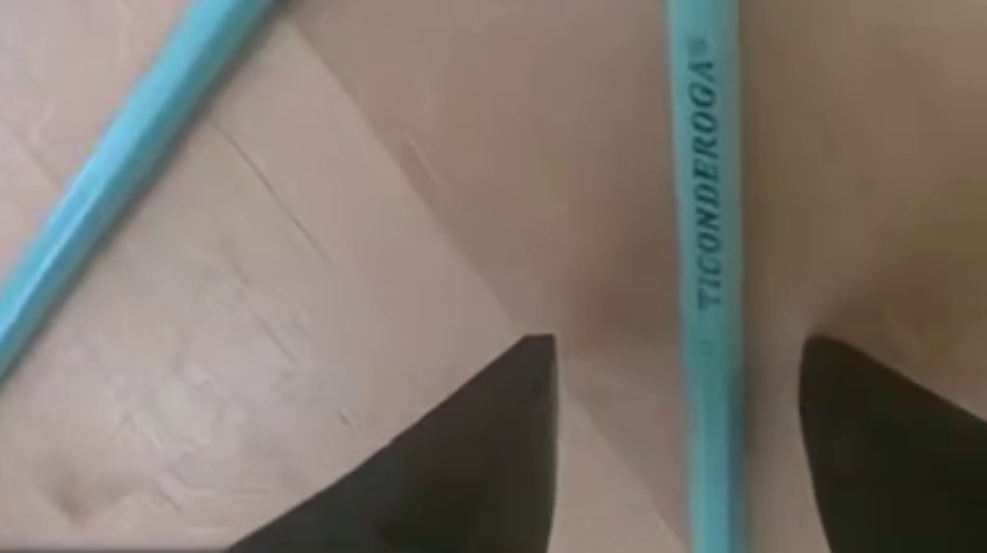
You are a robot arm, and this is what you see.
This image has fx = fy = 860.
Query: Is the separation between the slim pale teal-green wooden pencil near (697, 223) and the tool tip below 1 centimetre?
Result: Nope.
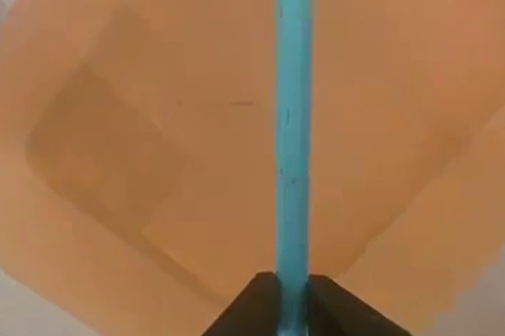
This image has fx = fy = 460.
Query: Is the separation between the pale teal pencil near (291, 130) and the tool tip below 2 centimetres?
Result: Nope.
